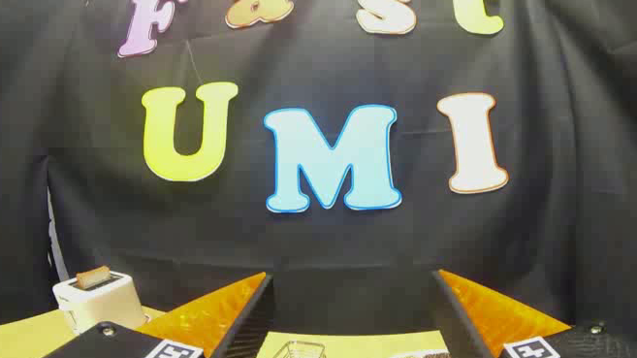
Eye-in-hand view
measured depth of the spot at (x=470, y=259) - 717 millimetres
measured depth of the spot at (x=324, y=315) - 773 millimetres
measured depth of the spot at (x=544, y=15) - 668 millimetres
